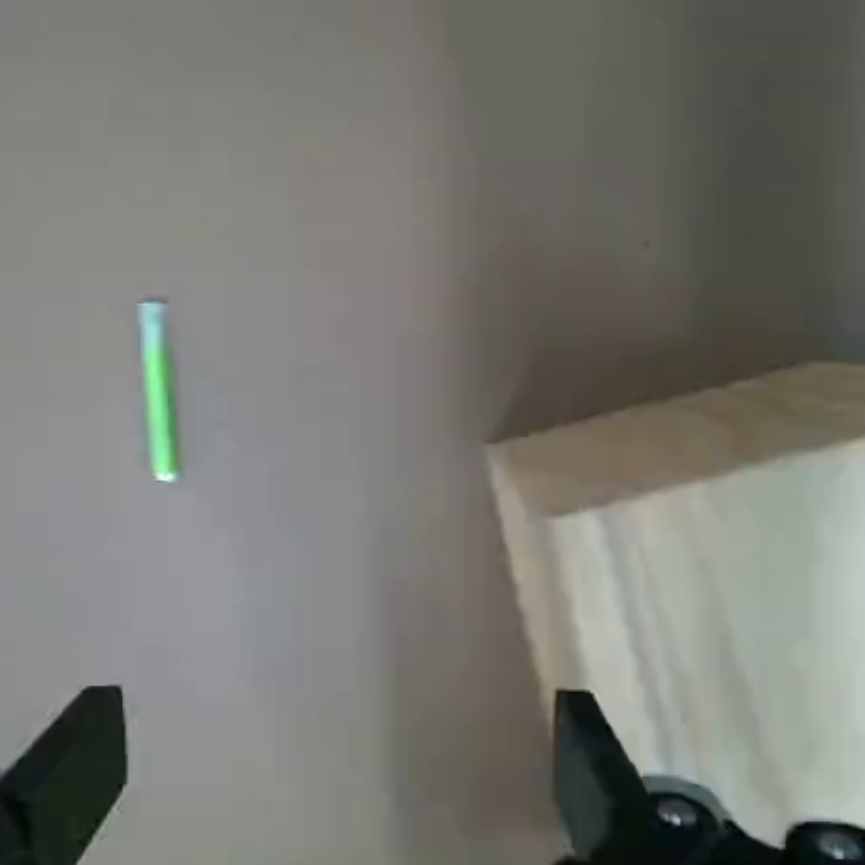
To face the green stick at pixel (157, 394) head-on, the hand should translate 166 mm to the left and 51 mm up.
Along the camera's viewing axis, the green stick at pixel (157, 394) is 545 mm out.
